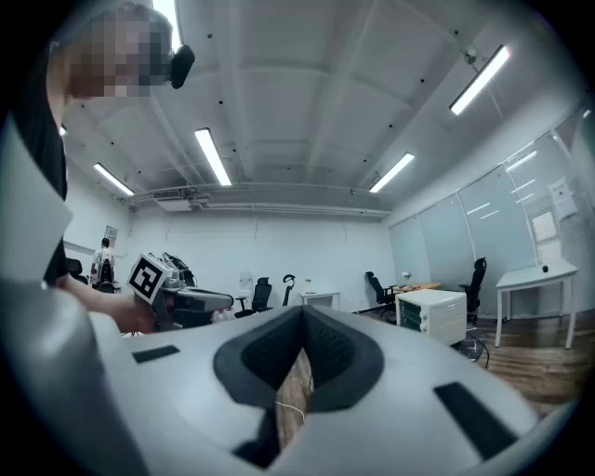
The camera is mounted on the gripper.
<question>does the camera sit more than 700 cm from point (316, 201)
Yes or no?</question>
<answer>No</answer>
